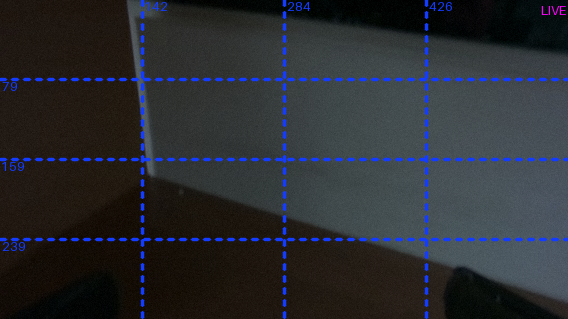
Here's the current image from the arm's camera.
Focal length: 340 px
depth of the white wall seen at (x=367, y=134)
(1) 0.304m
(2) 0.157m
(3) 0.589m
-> (3)
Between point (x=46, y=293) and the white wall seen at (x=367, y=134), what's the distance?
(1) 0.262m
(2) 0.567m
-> (2)
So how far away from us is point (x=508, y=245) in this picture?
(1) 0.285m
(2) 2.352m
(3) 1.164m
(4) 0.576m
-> (4)
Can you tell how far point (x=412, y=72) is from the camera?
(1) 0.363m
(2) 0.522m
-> (2)
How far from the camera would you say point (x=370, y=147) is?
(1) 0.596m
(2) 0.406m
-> (1)
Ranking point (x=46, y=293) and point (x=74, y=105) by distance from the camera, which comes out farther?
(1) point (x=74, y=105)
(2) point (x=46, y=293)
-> (1)
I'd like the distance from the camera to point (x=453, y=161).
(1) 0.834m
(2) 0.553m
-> (2)
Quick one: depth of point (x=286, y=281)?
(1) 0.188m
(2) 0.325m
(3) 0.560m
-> (3)
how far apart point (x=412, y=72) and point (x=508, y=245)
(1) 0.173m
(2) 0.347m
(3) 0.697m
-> (2)
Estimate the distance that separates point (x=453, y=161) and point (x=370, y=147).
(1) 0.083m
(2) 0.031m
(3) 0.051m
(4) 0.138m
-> (4)
